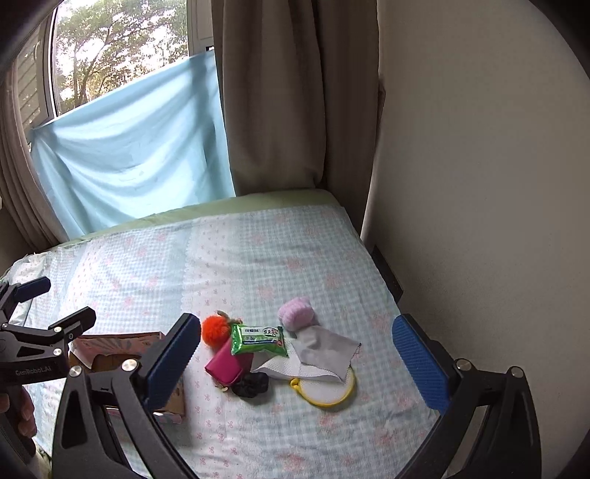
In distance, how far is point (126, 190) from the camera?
917 millimetres

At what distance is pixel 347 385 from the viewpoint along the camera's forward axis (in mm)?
376

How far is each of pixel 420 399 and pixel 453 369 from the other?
17.14 inches

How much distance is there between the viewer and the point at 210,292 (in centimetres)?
56.9

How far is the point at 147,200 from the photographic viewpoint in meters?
0.992

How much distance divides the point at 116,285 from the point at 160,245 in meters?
0.220

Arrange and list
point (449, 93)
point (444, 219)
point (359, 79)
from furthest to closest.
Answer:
point (359, 79), point (444, 219), point (449, 93)

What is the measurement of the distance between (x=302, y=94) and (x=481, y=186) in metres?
0.597

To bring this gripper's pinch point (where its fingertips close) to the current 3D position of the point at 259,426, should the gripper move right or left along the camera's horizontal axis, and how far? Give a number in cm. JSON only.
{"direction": "left", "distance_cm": 7.2}

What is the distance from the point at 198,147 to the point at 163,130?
0.651 feet

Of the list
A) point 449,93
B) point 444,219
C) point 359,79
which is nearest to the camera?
point 449,93

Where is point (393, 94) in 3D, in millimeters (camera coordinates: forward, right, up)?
(553, 318, 512)

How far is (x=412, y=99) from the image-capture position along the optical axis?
48.0cm

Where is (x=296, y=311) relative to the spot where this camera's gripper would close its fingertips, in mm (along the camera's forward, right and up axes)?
(336, 1, -88)

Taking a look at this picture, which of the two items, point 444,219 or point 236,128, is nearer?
point 444,219

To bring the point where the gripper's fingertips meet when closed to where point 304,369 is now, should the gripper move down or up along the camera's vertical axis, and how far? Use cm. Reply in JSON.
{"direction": "down", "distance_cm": 19.9}

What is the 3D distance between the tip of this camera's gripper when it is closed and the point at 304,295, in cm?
43.2

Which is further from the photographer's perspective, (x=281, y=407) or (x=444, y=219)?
(x=444, y=219)

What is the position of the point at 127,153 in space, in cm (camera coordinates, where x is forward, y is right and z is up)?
(79.3, -81.4, 48.1)

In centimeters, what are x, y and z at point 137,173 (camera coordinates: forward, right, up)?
(87.9, -79.2, 39.3)

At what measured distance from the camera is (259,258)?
64.4 centimetres

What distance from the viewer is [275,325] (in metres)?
0.503

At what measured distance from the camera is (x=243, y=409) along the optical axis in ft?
1.203

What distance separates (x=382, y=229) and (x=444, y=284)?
379mm

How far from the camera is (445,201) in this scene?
48.1 cm

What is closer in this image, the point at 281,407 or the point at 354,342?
the point at 281,407

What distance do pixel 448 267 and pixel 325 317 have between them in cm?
35.5
